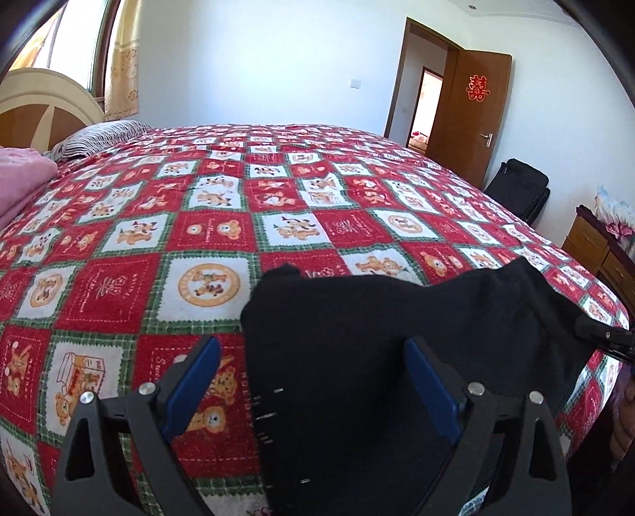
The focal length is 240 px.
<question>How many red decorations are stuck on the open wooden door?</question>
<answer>Just one</answer>
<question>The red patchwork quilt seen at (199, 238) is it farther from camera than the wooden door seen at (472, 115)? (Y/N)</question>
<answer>N.</answer>
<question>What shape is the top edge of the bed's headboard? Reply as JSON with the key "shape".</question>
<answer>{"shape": "curved"}</answer>
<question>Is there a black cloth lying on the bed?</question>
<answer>Yes, a black cloth is lying on the bed.</answer>
